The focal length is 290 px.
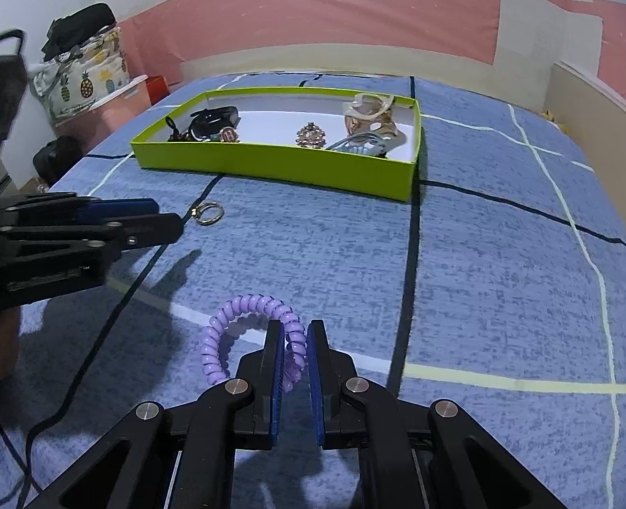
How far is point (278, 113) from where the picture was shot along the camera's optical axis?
324 mm

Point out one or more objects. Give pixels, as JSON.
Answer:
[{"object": "purple spiral hair tie", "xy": [243, 332]}]

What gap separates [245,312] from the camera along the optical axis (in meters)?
0.137

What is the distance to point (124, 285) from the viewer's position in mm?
162

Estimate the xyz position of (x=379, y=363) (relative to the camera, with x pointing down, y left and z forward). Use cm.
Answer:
(5.2, -3.3, 12.9)

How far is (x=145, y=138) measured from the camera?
0.262 m

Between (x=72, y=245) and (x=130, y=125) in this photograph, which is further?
(x=130, y=125)

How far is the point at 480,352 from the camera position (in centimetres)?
12.7

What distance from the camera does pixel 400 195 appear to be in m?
0.201

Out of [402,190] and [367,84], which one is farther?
[367,84]

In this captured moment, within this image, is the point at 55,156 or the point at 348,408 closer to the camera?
the point at 348,408

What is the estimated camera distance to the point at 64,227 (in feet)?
0.316

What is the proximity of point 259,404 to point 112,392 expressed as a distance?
0.109 meters

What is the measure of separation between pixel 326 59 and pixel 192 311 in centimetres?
146.7

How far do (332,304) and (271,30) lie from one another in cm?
154.8

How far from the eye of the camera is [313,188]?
0.219 m

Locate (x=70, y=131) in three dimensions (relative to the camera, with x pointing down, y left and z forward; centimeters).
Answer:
(-67.2, 128.0, 102.4)

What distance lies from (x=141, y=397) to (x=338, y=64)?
1.511 meters
